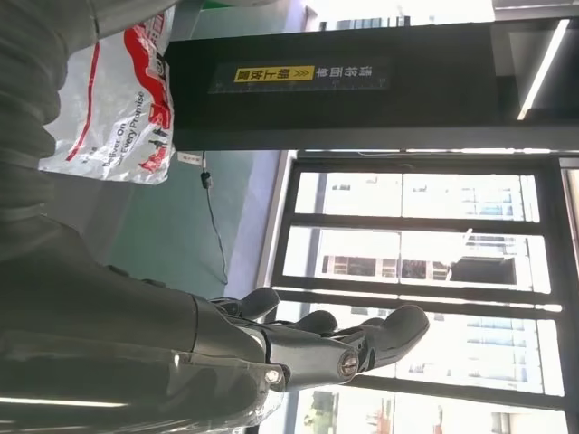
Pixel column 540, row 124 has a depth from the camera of 29.7 cm.
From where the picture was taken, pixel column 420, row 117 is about 32.7 cm away.
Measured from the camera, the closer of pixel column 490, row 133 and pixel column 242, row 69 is pixel column 490, row 133.
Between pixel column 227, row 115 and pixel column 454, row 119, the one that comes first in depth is pixel column 454, row 119.
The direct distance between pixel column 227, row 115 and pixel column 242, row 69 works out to 5.6 cm.
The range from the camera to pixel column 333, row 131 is 34.7 cm.
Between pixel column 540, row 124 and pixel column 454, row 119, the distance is 6.7 cm.
